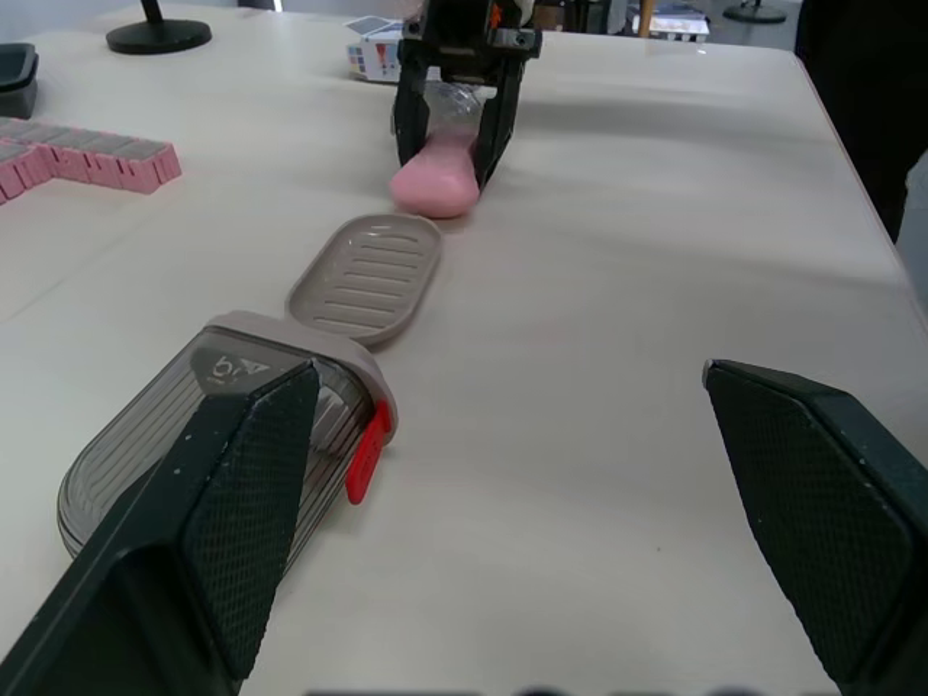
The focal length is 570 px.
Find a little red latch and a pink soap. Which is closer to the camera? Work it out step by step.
Little red latch: at (366, 460), depth ≈ 16.4 cm
Pink soap: at (437, 184), depth ≈ 29.7 cm
Compare the depths: 16.4 < 29.7
Closer to the camera: little red latch
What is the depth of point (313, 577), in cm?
15.6
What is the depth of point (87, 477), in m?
0.15
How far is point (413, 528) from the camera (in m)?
0.17
